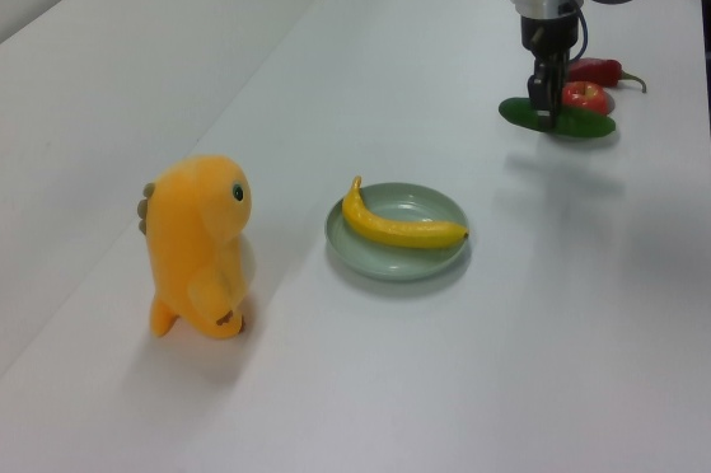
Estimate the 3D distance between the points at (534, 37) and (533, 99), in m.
0.09
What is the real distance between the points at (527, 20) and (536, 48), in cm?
4.0
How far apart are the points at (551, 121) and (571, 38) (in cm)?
13.2
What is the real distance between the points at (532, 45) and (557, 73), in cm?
5.8
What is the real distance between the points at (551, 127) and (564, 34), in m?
0.15
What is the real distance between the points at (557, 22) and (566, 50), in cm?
4.2
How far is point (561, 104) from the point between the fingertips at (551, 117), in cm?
2.6
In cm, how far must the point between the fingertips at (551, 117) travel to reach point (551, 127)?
2.9
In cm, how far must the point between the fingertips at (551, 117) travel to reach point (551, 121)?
3.2
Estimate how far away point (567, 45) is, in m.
1.05
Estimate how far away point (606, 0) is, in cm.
90.4
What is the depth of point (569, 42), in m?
1.05
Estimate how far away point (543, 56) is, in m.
1.06
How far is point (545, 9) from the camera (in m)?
1.01
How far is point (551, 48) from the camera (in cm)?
105.2
